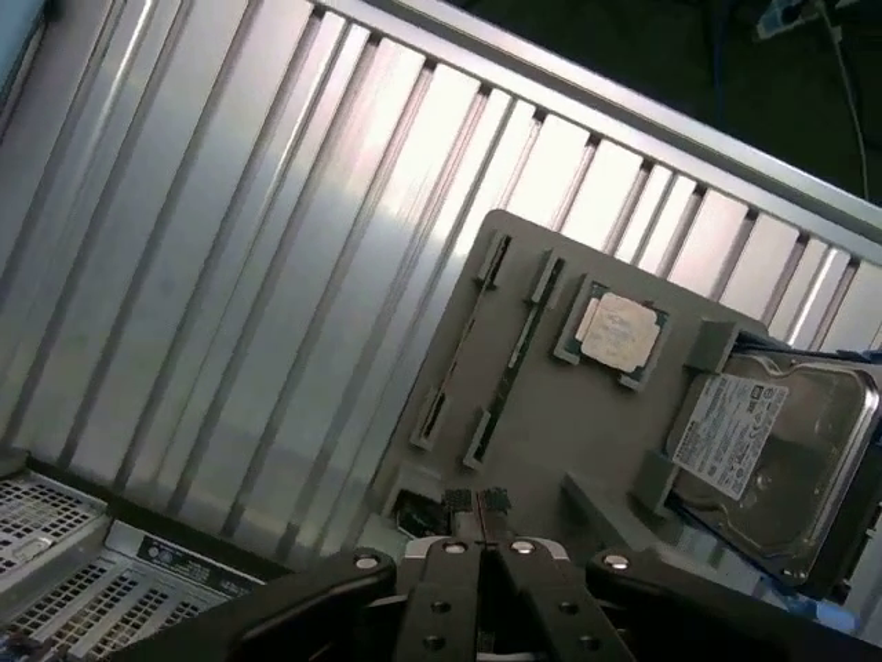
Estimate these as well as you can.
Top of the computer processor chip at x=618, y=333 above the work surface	2.2 centimetres
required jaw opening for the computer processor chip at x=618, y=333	4.8 centimetres
